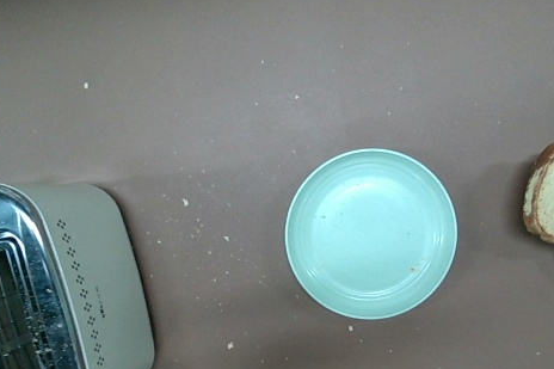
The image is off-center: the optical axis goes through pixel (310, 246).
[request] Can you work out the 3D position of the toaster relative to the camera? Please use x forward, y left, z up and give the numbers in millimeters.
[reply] (382, 223, -10)
